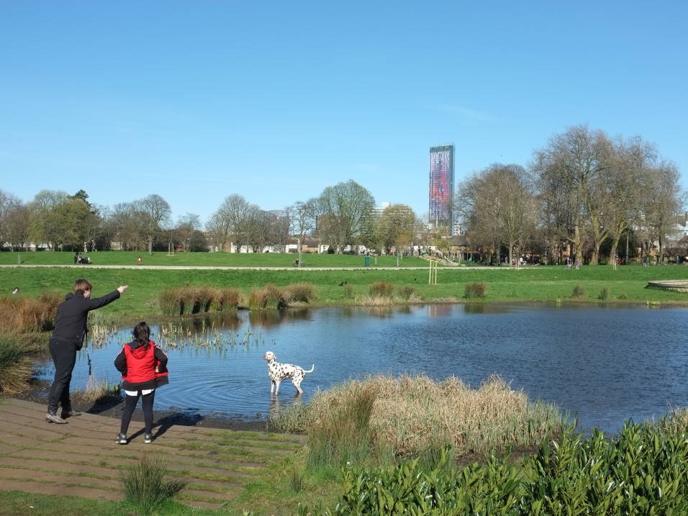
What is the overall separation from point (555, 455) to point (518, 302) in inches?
1294

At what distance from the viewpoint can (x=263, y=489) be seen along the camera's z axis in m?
6.54

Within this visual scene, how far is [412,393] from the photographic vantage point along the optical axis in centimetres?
1090

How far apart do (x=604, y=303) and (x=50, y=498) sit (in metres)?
36.7

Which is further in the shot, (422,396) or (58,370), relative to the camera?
(422,396)

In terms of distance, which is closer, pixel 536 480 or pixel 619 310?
pixel 536 480

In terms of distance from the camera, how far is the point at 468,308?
3336cm

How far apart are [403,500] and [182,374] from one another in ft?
36.4

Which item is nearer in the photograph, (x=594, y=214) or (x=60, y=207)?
(x=594, y=214)

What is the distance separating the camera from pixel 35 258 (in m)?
62.0

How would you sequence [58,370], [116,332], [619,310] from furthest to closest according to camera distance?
1. [619,310]
2. [116,332]
3. [58,370]

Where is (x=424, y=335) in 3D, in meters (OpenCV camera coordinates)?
(3.01, 2.86, 22.73)

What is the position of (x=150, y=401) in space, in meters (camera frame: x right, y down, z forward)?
(-2.57, 1.91, 8.21)

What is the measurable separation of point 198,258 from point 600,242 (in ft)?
146

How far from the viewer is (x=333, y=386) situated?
36.7 feet

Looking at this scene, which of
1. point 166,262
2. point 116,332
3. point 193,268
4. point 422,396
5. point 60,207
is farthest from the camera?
point 60,207

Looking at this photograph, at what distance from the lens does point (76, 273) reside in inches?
1533

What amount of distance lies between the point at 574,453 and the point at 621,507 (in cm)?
77

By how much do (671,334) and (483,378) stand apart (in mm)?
12918

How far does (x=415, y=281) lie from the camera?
47.7 m

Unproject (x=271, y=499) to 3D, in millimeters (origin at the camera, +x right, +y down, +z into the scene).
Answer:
(-737, 2462, 6286)

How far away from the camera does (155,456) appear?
7445 millimetres

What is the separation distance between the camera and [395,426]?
8793mm
